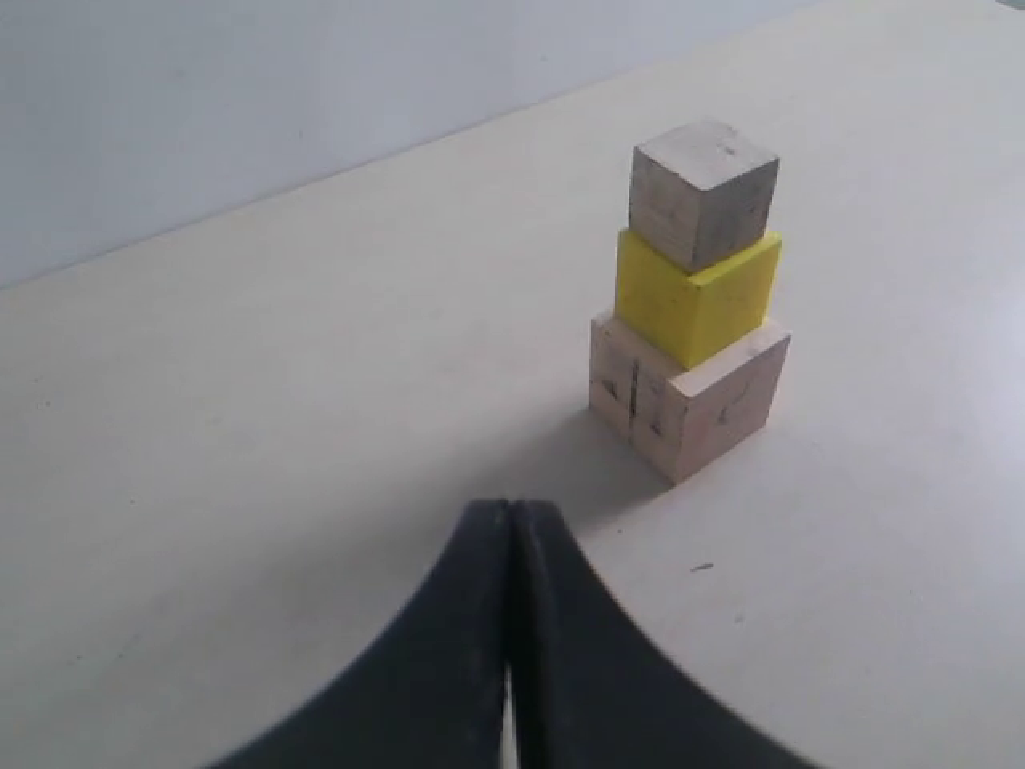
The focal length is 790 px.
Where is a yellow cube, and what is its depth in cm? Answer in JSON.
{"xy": [695, 313], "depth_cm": 39.7}
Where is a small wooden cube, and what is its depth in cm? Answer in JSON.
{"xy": [702, 183], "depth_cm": 35.8}
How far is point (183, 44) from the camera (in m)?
0.587
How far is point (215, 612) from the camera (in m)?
0.425
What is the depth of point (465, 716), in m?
0.065
